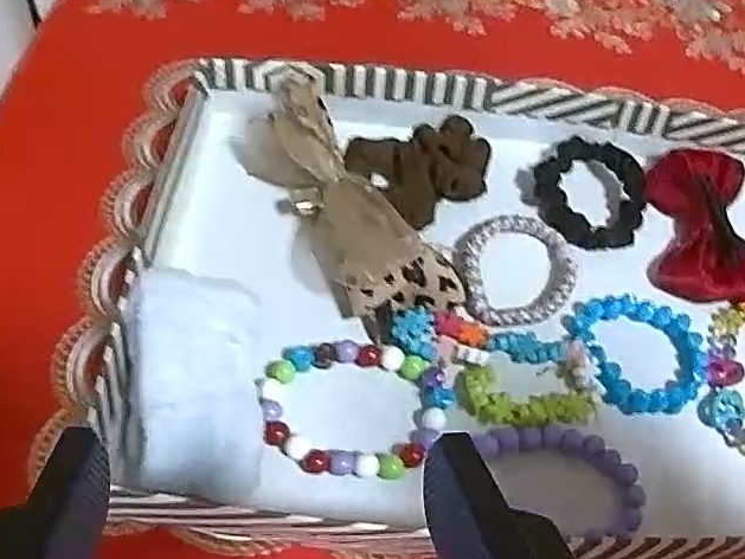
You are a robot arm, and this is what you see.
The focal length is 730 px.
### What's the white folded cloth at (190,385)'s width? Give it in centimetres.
roughly 5 cm

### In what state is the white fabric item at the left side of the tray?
It is folded into a rectangular bundle.

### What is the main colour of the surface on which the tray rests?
Red

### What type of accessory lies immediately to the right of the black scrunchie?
Bow

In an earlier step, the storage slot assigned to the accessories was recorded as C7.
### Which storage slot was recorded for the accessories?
Slot C7

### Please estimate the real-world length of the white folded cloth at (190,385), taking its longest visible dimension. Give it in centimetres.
My estimate is 8 cm.

